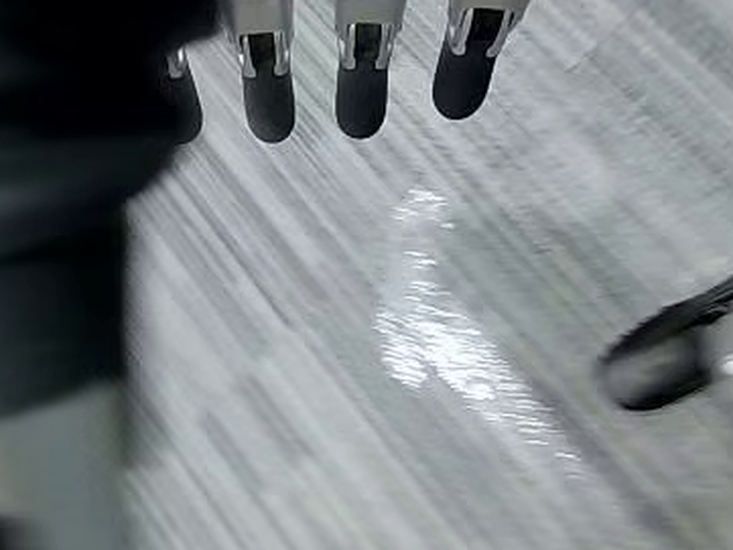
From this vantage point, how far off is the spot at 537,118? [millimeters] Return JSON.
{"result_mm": 598}

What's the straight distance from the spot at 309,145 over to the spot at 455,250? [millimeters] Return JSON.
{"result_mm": 195}

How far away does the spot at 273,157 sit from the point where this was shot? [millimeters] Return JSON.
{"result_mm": 671}

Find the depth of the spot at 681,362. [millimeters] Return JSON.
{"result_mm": 535}

